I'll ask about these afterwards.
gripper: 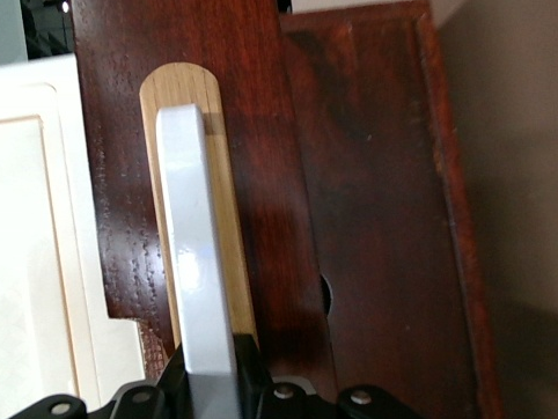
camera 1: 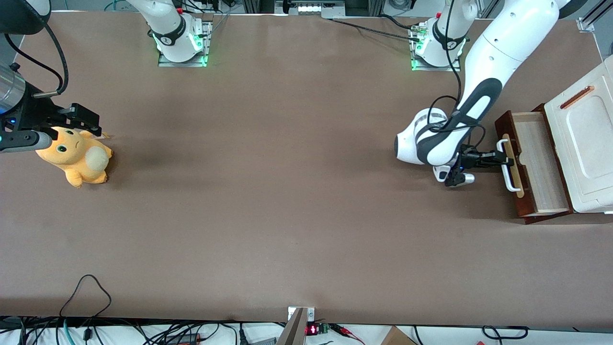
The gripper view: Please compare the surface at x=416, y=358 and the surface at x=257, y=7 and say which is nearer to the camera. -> the surface at x=257, y=7
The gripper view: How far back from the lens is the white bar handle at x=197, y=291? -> 13.8 cm
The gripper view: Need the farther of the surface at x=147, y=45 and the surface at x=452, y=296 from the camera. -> the surface at x=452, y=296
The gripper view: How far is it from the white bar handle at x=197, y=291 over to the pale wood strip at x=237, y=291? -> 2.1 cm
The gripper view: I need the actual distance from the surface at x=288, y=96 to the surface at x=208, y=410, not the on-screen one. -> 11.2 cm
